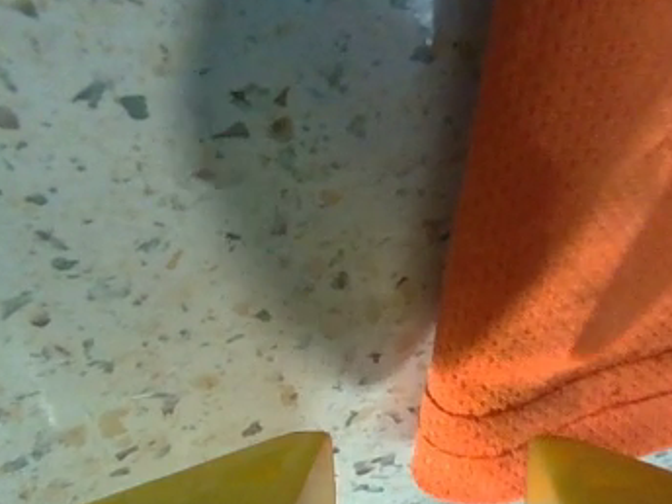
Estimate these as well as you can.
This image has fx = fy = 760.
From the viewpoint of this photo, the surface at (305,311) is 3.4 in away.
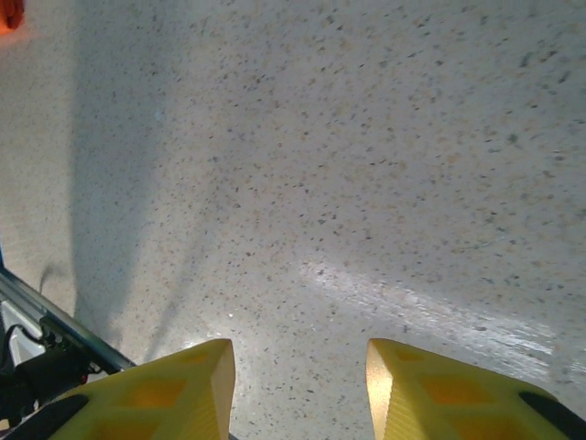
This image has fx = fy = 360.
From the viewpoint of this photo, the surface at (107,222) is 14.9 in away.
